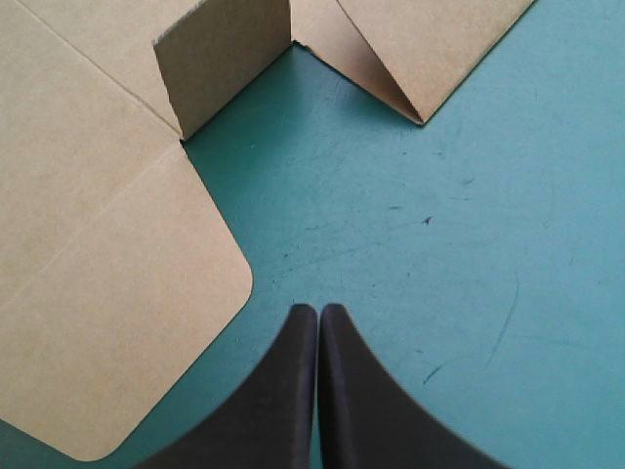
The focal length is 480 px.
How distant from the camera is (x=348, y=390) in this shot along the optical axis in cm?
8.1

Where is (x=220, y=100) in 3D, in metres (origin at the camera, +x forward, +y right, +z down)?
(0.288, -0.054, -0.067)

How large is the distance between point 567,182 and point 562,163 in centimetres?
1.1

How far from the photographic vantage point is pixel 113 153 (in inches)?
11.49

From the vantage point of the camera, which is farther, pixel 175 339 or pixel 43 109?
pixel 43 109

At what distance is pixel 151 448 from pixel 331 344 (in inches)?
7.20

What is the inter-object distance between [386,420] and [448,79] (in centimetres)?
25.1

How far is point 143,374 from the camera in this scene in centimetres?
24.6

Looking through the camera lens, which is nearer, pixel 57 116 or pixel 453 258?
pixel 453 258

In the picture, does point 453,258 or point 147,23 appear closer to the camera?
point 453,258

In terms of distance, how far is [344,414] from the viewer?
0.240ft

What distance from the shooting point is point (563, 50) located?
0.299 m

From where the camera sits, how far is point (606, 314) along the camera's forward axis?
9.52 inches

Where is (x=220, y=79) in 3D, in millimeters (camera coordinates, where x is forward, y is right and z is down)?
(274, -52, -75)

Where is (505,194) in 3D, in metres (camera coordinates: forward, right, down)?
(0.268, 0.107, -0.009)

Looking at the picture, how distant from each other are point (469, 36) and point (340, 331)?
245mm

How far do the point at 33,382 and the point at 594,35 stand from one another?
376 millimetres

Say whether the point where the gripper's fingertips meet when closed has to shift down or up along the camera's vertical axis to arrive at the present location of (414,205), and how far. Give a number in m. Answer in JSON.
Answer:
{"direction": "up", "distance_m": 0.036}

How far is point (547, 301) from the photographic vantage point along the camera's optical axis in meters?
0.246

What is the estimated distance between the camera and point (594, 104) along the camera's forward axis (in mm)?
284

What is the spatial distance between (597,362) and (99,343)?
0.248 meters

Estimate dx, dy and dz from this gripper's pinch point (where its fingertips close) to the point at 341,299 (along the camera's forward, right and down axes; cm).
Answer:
(13.1, 1.4, 1.4)

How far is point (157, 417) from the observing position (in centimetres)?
24.0

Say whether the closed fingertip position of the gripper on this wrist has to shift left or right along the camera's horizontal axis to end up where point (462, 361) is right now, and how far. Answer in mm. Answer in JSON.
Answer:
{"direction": "right", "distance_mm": 73}

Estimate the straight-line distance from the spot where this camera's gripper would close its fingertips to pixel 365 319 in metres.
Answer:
0.131
